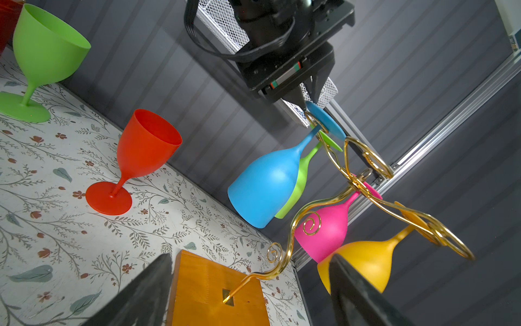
To hide the red plastic goblet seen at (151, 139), which half of the photo should you cover, the right or left? -> Left.
Does dragging the red plastic goblet rightward take it away from the middle of the image? -> No.
